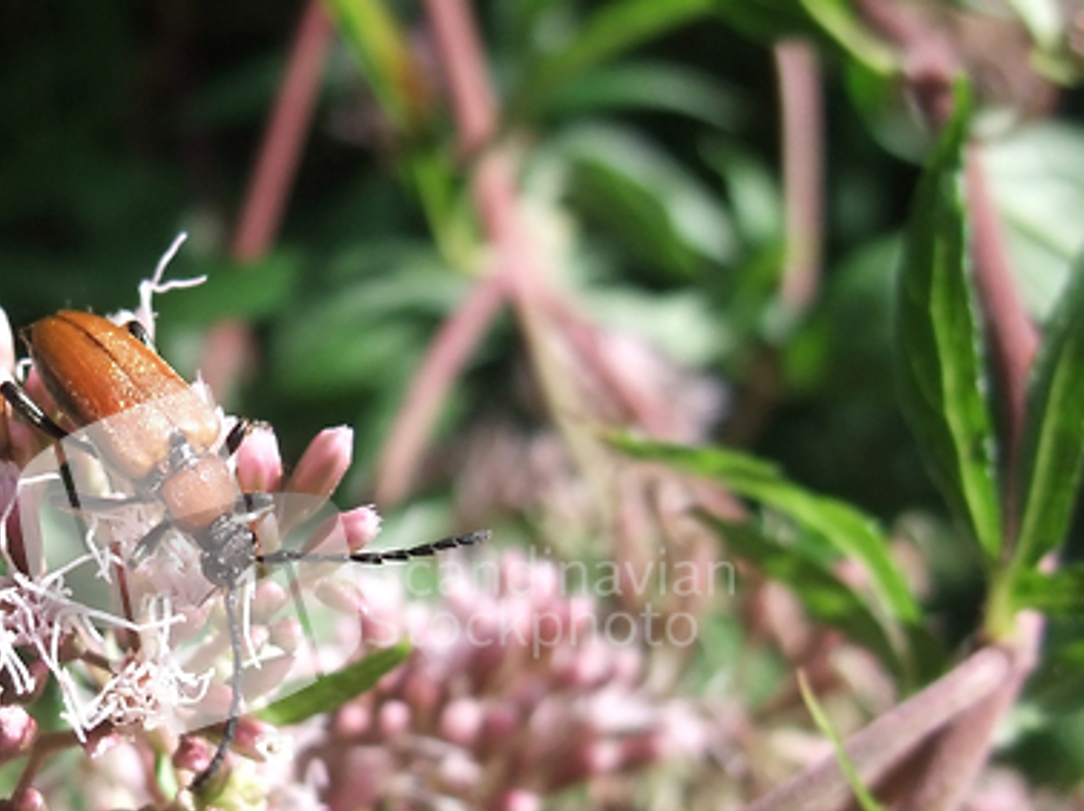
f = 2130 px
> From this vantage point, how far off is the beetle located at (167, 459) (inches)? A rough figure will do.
4 in
